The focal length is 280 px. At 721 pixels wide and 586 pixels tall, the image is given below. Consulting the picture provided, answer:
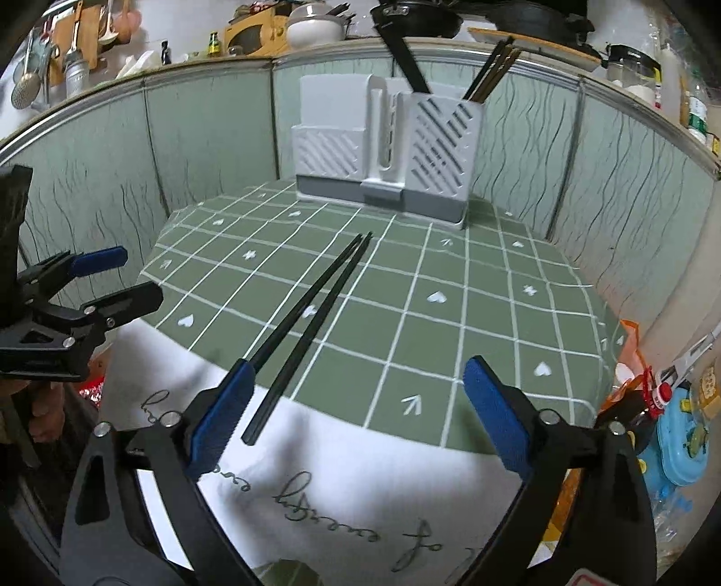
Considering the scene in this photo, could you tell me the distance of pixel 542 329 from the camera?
8.06 inches

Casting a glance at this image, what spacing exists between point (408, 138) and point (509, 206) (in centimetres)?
41.2

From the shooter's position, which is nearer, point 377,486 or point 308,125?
point 377,486

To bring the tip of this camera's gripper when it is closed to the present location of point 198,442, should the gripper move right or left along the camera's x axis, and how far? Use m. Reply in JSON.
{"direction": "left", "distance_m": 0.047}

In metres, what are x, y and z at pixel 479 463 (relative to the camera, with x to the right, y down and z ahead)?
(0.071, 0.102, 0.127)

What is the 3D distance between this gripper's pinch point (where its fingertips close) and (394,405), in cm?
5.4

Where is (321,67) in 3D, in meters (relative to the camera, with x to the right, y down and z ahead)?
(-0.106, -0.638, 0.609)

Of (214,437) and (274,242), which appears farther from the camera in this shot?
(274,242)

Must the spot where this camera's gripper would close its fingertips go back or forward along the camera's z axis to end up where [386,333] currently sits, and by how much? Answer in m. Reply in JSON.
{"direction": "forward", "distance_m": 0.074}

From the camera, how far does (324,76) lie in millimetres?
282

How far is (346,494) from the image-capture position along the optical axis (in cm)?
11.6

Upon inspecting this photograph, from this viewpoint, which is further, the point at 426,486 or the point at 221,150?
the point at 221,150

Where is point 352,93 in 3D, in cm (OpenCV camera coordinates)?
(-0.7, -24.0, 28.2)

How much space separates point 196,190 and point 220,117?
0.236 m

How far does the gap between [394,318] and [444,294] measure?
0.056 m

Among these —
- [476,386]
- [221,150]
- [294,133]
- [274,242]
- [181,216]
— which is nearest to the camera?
[476,386]

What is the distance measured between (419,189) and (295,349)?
0.240 m

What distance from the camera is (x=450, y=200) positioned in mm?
313

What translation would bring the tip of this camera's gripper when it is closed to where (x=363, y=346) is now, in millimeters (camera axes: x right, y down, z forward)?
(3, 5, 66)

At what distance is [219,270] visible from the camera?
25.8 cm

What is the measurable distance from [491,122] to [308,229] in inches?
19.42

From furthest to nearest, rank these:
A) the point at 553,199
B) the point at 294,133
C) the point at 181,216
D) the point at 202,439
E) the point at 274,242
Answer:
the point at 553,199, the point at 181,216, the point at 294,133, the point at 274,242, the point at 202,439

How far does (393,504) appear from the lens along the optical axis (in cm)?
11.1

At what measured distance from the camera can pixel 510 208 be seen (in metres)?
0.569

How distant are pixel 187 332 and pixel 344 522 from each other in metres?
0.183

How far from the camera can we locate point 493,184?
56.6 centimetres

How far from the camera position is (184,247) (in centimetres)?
29.2
